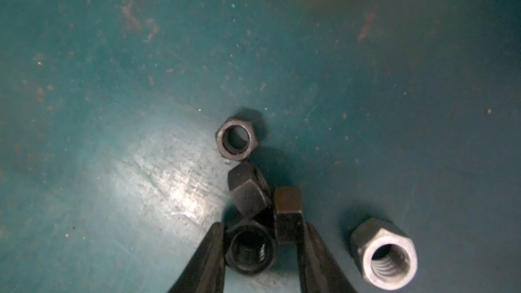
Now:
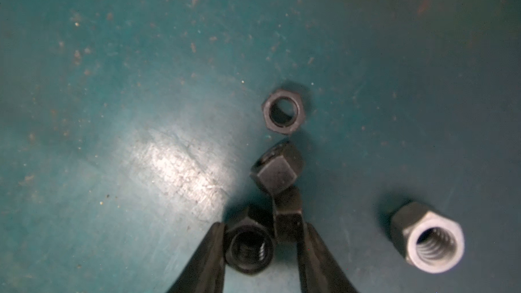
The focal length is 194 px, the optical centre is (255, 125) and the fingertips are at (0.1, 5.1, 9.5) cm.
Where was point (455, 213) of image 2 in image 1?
[411, 227]
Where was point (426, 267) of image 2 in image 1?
[382, 284]
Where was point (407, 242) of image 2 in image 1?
[362, 260]
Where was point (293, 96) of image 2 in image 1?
[244, 124]
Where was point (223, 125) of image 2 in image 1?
[182, 153]
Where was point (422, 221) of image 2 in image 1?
[375, 238]
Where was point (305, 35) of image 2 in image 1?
[256, 63]
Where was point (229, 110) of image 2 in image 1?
[187, 137]
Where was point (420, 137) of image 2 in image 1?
[373, 155]
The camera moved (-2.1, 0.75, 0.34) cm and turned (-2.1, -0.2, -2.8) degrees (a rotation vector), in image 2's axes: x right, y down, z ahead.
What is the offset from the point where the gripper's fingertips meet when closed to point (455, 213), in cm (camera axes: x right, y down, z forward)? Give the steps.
In image 1: (411, 227)
Lens distortion: small
With the camera's turn undone = (411, 227) rotated by (2.1, 0.2, 2.8) degrees = (404, 226)
Shift in x = 404 − 455 = -51 px
Pixels from centre = 404 − 255 = 149 px
Depth = (focal length × move right − pixels from centre × move ahead) / shift = (194 × (-2.1) − 149 × 0.34) / (-51) = (-407.4 − 50.66) / (-51) = -458.06 / (-51) = 9.0 cm
Right of the camera ≈ 9.3 cm
Down from the camera ≈ 3.8 cm
Offset = (right, down, depth) − fingertips = (9.3, 3.8, 9.0) − (0.1, 5.1, 9.5) = (9.2, -1.3, -0.5) cm
Between the fingers? no
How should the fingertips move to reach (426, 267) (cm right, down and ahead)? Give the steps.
In image 1: (382, 284)
Lens distortion: small
With the camera's turn undone = (382, 284) rotated by (2.1, 0.2, 2.8) degrees = (372, 279)
Shift in x = 372 − 426 = -54 px
Pixels from centre = 372 − 255 = 117 px
Depth = (focal length × move right − pixels from centre × move ahead) / shift = (194 × (-2.1) − 117 × 0.34) / (-54) = (-407.4 − 39.78) / (-54) = -447.18 / (-54) = 8.3 cm
Right of the camera ≈ 7.3 cm
Down from the camera ≈ 5.7 cm
Offset = (right, down, depth) − fingertips = (7.3, 5.7, 8.3) − (0.1, 5.1, 9.5) = (7.2, 0.6, -1.2) cm
Between the fingers? no
